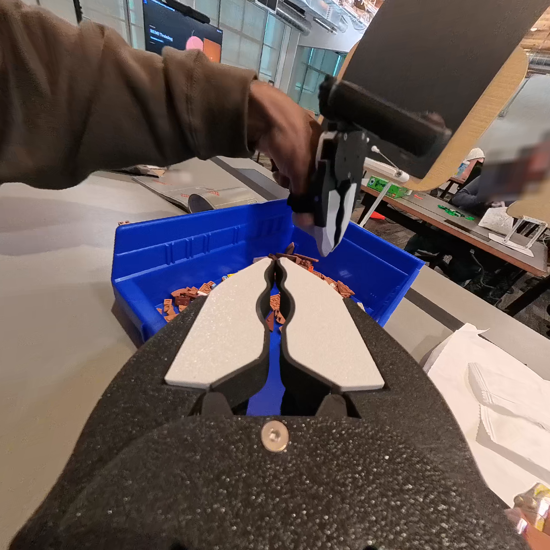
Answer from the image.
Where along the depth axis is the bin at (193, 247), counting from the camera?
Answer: approx. 26.7cm
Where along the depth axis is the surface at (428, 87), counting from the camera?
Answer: approx. 43.0cm
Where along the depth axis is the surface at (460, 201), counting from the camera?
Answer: approx. 187.8cm
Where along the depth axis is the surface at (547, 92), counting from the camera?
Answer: approx. 406.0cm
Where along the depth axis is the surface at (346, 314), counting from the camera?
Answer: approx. 8.8cm
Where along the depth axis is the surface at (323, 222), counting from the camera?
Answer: approx. 26.5cm
